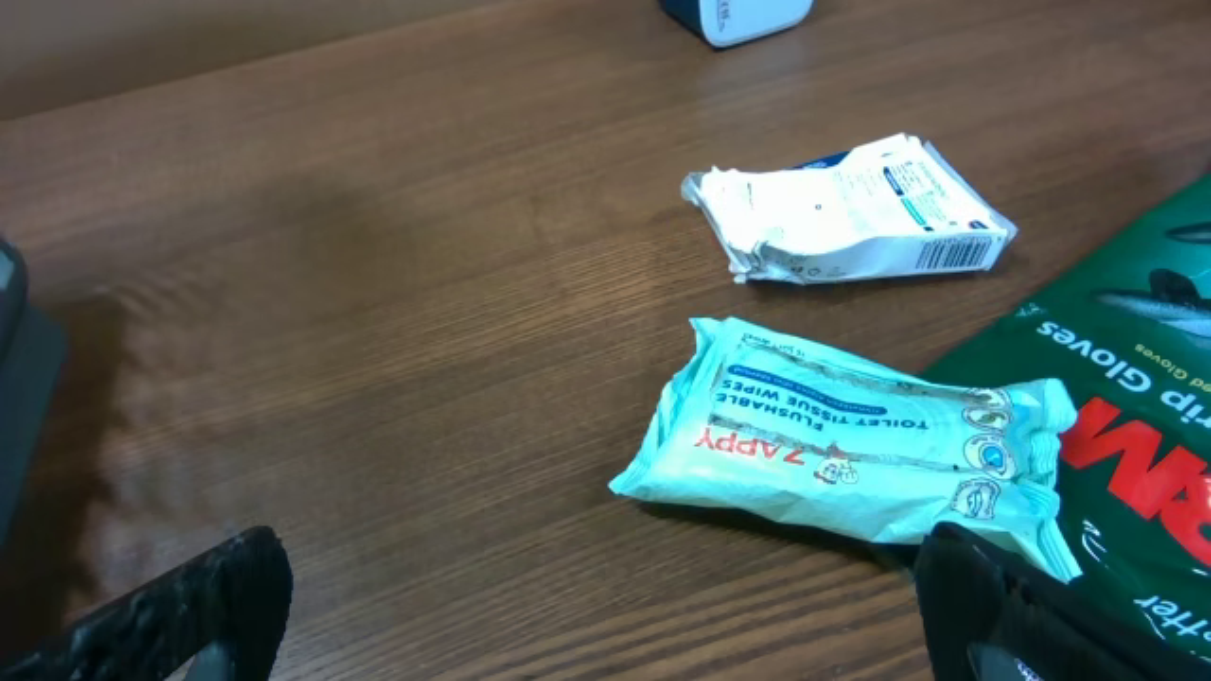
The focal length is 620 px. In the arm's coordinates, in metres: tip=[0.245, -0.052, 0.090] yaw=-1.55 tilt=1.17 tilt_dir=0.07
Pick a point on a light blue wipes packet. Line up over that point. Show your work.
Light blue wipes packet: pixel (801, 436)
Going straight down, the gripper lands: below the picture
Offset right in the picture ≈ 0.050 m
Offset up in the picture ≈ 0.061 m
Picture right, in the arm's axes = (cos(yaw), sin(yaw)) = (cos(-1.55), sin(-1.55)) = (0.021, -1.000)
Picture up, in the arm's axes = (-sin(yaw), cos(yaw)) = (1.000, 0.021)
Move = offset right × picture right + offset up × picture up = 0.050 × (0.021, -1.000) + 0.061 × (1.000, 0.021) = (0.062, -0.049) m
Goal = tip + move = (0.245, -0.052) + (0.062, -0.049) = (0.307, -0.101) m
Distance to move = √(0.062² + (-0.049)²) = 0.079 m
Already lined up (within 0.02 m)? 0.079 ≥ 0.02, so no
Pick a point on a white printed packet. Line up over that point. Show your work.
White printed packet: pixel (873, 214)
Going straight down, the gripper lands: below the picture
Offset right in the picture ≈ 0.106 m
Offset up in the picture ≈ 0.178 m
Picture right, in the arm's axes = (cos(yaw), sin(yaw)) = (cos(-1.55), sin(-1.55)) = (0.021, -1.000)
Picture up, in the arm's axes = (-sin(yaw), cos(yaw)) = (1.000, 0.021)
Move = offset right × picture right + offset up × picture up = 0.106 × (0.021, -1.000) + 0.178 × (1.000, 0.021) = (0.180, -0.102) m
Goal = tip + move = (0.245, -0.052) + (0.180, -0.102) = (0.425, -0.154) m
Distance to move = √(0.180² + (-0.102)²) = 0.207 m
Already lined up (within 0.02 m)? 0.207 ≥ 0.02, so no
